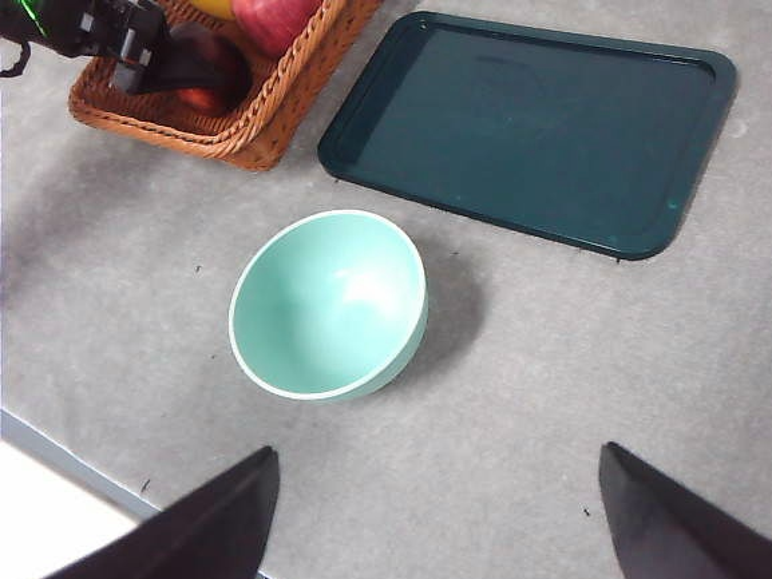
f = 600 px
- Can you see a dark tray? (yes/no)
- yes
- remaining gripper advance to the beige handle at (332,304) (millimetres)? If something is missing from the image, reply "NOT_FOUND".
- NOT_FOUND
